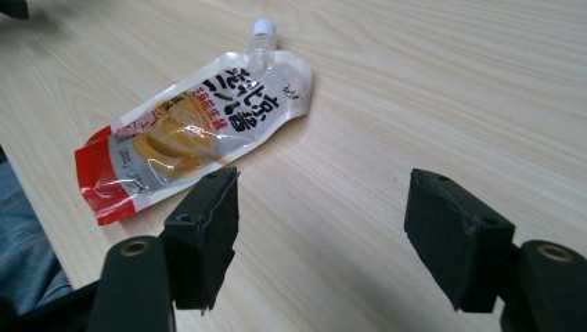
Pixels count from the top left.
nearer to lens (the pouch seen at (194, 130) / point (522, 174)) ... Point (522, 174).
